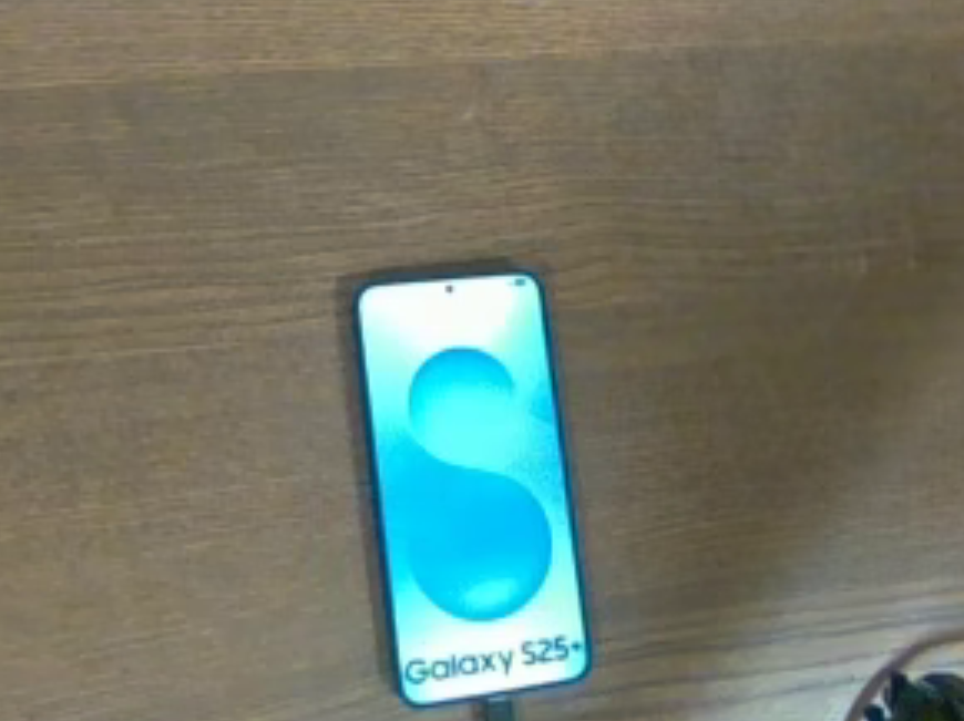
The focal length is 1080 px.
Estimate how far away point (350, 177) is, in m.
0.424
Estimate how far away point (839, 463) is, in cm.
45.3
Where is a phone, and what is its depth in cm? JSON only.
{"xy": [460, 403], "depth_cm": 41.1}
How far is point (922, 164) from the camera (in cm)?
48.3
